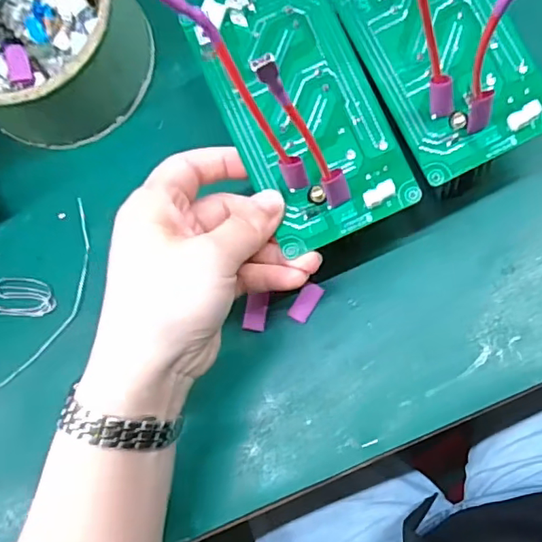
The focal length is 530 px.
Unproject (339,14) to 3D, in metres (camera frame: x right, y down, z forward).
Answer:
(0.042, -0.137, 0.319)

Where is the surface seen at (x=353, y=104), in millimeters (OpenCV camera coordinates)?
(48, -87, 303)

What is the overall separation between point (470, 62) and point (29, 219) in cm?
29.1

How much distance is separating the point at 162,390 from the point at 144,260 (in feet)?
0.197

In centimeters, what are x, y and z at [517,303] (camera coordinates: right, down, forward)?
(15.0, 1.9, 30.0)

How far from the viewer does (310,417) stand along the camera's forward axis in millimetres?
312

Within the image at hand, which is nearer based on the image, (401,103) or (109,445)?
(109,445)

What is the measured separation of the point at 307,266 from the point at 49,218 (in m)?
0.190

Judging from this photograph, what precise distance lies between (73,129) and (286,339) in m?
0.188

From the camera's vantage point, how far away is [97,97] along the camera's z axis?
0.378 meters

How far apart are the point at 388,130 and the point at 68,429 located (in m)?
0.216

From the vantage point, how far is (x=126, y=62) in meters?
0.388

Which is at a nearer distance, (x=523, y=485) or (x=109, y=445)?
(x=109, y=445)

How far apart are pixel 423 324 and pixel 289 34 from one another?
0.177 m

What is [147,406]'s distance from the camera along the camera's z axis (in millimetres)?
252

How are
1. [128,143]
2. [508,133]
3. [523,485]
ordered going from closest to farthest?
1. [508,133]
2. [128,143]
3. [523,485]

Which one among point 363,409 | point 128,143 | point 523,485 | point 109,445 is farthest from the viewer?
point 523,485

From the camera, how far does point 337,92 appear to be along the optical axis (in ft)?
1.009

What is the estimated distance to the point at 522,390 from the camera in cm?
28.3

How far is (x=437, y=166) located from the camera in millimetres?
282

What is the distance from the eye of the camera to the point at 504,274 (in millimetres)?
306

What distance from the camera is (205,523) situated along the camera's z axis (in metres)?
0.314

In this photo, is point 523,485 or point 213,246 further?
point 523,485
